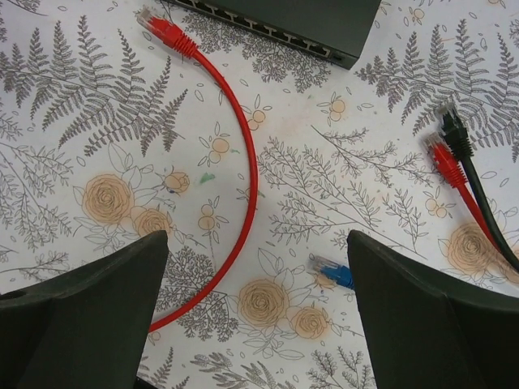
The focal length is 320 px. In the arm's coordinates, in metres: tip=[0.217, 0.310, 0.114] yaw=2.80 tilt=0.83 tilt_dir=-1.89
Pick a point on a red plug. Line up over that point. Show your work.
Red plug: at (166, 32)
Where the gripper would land: (261, 217)
Gap right in the image ≈ -0.066 m
Gap up in the image ≈ 0.131 m
Image right, in the arm's axes = (cos(yaw), sin(yaw)) = (cos(2.80), sin(2.80)) = (-0.942, 0.335)
Image up, in the arm's axes = (-sin(yaw), cos(yaw)) = (-0.335, -0.942)
Move = gap right · image right + gap up · image up = -0.066 · (-0.942, 0.335) + 0.131 · (-0.335, -0.942) = (0.018, -0.146) m
Goal = tip + move = (0.217, 0.310) + (0.018, -0.146) = (0.235, 0.164) m
Distance to move = √(0.018² + (-0.146)²) = 0.147 m
Lined up already (within 0.02 m)? 0.147 ≥ 0.02, so no
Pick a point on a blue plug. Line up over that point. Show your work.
Blue plug: at (328, 269)
Where the gripper would land: (261, 217)
Gap right in the image ≈ 0.051 m
Gap up in the image ≈ -0.039 m
Image right, in the arm's axes = (cos(yaw), sin(yaw)) = (cos(2.80), sin(2.80)) = (-0.942, 0.335)
Image up, in the arm's axes = (-sin(yaw), cos(yaw)) = (-0.335, -0.942)
Move = gap right · image right + gap up · image up = 0.051 · (-0.942, 0.335) + (-0.039) · (-0.335, -0.942) = (-0.035, 0.054) m
Goal = tip + move = (0.217, 0.310) + (-0.035, 0.054) = (0.182, 0.364) m
Distance to move = √((-0.035)² + 0.054²) = 0.064 m
Lined up already (within 0.02 m)? 0.064 ≥ 0.02, so no
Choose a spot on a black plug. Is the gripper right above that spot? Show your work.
Black plug: at (450, 126)
Where the gripper would land: (261, 217)
Gap right in the image ≈ 0.137 m
Gap up in the image ≈ 0.068 m
Image right, in the arm's axes = (cos(yaw), sin(yaw)) = (cos(2.80), sin(2.80)) = (-0.942, 0.335)
Image up, in the arm's axes = (-sin(yaw), cos(yaw)) = (-0.335, -0.942)
Move = gap right · image right + gap up · image up = 0.137 · (-0.942, 0.335) + 0.068 · (-0.335, -0.942) = (-0.152, -0.018) m
Goal = tip + move = (0.217, 0.310) + (-0.152, -0.018) = (0.065, 0.292) m
Distance to move = √((-0.152)² + (-0.018)²) = 0.153 m
Lined up (within 0.02 m)? 0.153 ≥ 0.02, so no
